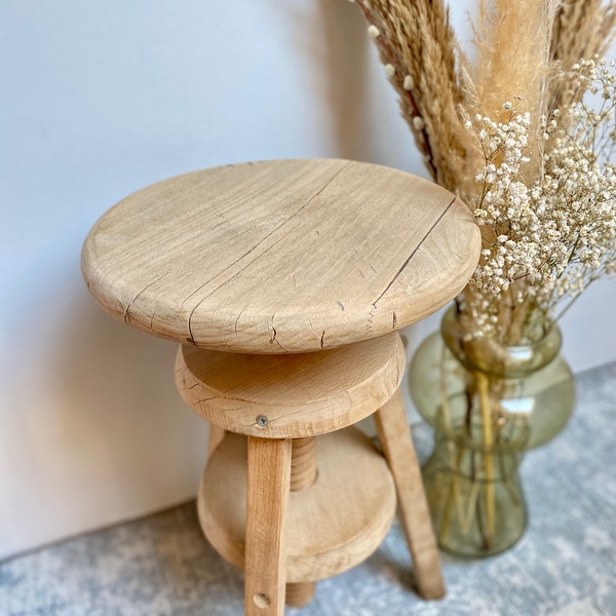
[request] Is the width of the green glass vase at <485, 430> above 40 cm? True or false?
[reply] False.
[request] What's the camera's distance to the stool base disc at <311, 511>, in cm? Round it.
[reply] 98 cm.
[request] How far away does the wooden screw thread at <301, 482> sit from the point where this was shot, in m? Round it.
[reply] 0.99 m.
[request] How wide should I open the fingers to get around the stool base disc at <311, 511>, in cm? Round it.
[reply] 19 cm.
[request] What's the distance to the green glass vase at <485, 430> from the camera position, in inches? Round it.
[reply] 43 in.
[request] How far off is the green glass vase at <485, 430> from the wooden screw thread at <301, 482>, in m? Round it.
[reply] 0.22 m.
